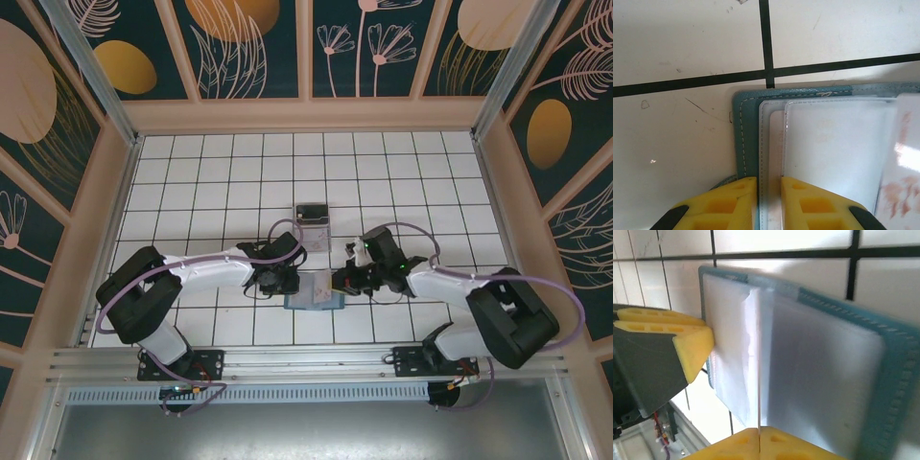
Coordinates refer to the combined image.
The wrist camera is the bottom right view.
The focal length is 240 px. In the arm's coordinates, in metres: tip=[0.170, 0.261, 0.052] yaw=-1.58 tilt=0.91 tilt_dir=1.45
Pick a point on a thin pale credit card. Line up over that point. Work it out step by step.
Thin pale credit card: pixel (758, 380)
Where the gripper would land: (817, 407)
Error right in the picture ≈ -0.037 m
Error up in the picture ≈ 0.001 m
Picture right, in the arm's axes = (cos(yaw), sin(yaw)) = (cos(-1.58), sin(-1.58)) = (-0.009, -1.000)
Picture up, in the arm's axes = (-sin(yaw), cos(yaw)) = (1.000, -0.009)
Move = error right × picture right + error up × picture up = -0.037 × (-0.009, -1.000) + 0.001 × (1.000, -0.009) = (0.001, 0.037) m
Target = tip + move = (0.170, 0.261) + (0.001, 0.037) = (0.171, 0.298) m
Distance to move = √(0.001² + 0.037²) = 0.037 m
Already lined up (within 0.02 m)? 0.037 ≥ 0.02, so no
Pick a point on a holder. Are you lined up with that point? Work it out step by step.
Holder: pixel (899, 375)
Where the gripper would land: (817, 407)
Error right in the picture ≈ 0.030 m
Error up in the picture ≈ 0.027 m
Picture right, in the arm's axes = (cos(yaw), sin(yaw)) = (cos(-1.58), sin(-1.58)) = (-0.009, -1.000)
Picture up, in the arm's axes = (-sin(yaw), cos(yaw)) = (1.000, -0.009)
Move = error right × picture right + error up × picture up = 0.030 × (-0.009, -1.000) + 0.027 × (1.000, -0.009) = (0.027, -0.030) m
Target = tip + move = (0.170, 0.261) + (0.027, -0.030) = (0.197, 0.231) m
Distance to move = √(0.027² + (-0.030)²) = 0.040 m
Lined up (within 0.02 m)? 0.040 ≥ 0.02, so no
